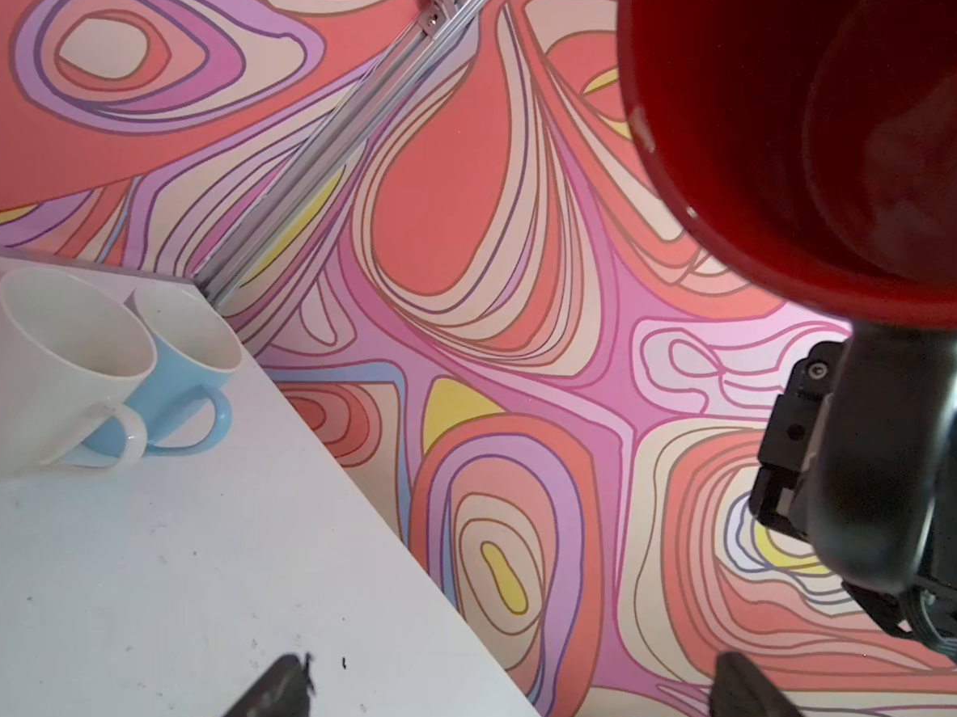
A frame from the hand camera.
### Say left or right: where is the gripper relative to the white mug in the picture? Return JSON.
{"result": "right"}

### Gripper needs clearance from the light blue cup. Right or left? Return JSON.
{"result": "right"}

